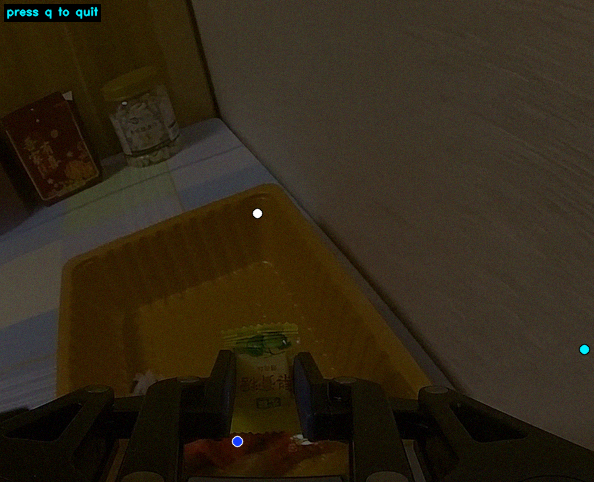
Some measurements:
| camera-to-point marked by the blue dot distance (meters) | 0.23 |
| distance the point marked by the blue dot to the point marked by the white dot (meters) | 0.21 |
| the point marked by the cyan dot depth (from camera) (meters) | 0.15 |
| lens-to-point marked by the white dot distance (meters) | 0.38 |
